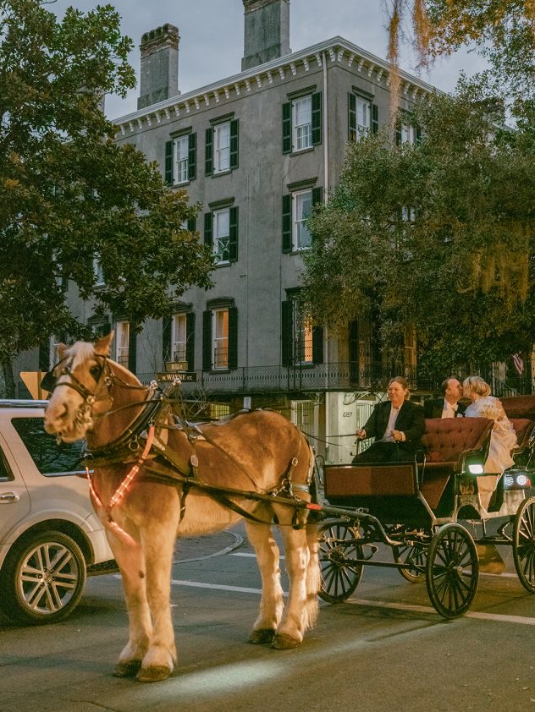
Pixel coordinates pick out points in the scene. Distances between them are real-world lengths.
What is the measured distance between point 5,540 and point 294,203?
26680mm

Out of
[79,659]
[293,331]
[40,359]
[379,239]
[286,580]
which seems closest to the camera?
[79,659]

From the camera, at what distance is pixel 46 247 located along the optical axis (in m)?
18.3

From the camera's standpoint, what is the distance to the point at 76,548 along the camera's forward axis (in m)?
7.55

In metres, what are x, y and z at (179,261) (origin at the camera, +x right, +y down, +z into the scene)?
(-2.04, -2.20, 19.93)

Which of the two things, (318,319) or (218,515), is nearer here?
(218,515)

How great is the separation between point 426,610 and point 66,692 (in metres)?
3.65

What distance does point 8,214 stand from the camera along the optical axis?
17.3 m

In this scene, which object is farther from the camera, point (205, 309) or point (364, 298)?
point (205, 309)

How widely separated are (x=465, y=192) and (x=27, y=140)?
31.9 ft

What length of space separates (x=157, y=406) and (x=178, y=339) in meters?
30.5

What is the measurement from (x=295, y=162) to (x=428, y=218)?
38.8 feet

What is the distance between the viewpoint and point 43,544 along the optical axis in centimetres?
737

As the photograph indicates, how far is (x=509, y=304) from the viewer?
1989 centimetres

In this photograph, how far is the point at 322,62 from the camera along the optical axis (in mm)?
31922

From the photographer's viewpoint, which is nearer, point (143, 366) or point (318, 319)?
point (318, 319)

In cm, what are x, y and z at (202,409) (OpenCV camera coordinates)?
(-55, 45, 728)

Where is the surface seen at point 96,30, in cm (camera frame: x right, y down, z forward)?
(-381, -725, 1893)

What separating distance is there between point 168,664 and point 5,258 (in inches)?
559

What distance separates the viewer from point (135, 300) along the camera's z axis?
19134 millimetres

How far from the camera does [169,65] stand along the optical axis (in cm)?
3815

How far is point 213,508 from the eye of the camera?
6236 mm

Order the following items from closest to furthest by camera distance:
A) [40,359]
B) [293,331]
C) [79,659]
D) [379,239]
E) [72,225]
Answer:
[79,659], [72,225], [379,239], [293,331], [40,359]
